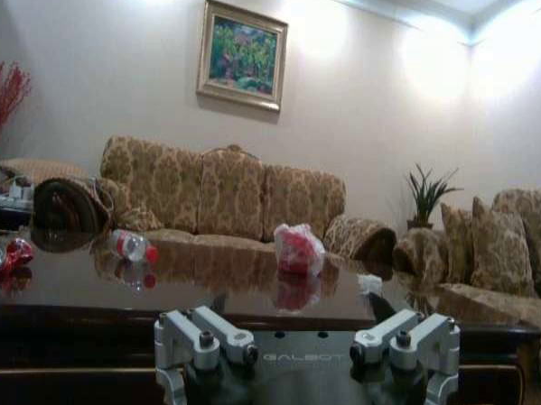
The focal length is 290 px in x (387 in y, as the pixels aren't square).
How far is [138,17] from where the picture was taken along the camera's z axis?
102.66 inches

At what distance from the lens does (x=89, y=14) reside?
2525 mm

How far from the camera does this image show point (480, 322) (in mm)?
862

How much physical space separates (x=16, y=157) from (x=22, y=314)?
2490mm

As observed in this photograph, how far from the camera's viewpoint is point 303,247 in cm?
111.0

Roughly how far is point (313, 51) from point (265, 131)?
0.801 metres

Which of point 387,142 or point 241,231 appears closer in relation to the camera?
point 241,231

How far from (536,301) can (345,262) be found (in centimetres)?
105.3

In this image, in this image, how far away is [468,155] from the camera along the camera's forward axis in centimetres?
323.3

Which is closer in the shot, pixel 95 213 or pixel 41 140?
pixel 95 213

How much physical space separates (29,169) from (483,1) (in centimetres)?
436.4

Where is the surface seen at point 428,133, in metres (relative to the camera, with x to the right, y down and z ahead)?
(1.805, -0.589, 3.279)

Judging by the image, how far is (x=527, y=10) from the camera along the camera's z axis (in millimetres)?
2784

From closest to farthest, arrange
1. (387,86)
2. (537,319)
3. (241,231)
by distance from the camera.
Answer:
(537,319) < (241,231) < (387,86)

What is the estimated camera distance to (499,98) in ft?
9.667

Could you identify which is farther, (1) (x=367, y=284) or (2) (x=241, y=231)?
(2) (x=241, y=231)

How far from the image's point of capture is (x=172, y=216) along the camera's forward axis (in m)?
2.337

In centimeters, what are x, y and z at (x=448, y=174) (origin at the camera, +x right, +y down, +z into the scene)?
(208.1, -24.7, 335.0)

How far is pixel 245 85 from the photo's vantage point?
281.3 cm

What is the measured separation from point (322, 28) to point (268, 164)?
4.124 feet

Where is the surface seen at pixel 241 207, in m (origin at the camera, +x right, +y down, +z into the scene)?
(-0.239, 0.032, 2.478)

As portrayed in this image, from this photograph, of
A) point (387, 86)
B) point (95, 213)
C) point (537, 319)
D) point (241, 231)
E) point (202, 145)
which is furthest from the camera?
point (387, 86)

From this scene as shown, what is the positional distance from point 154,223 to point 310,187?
51.40 inches
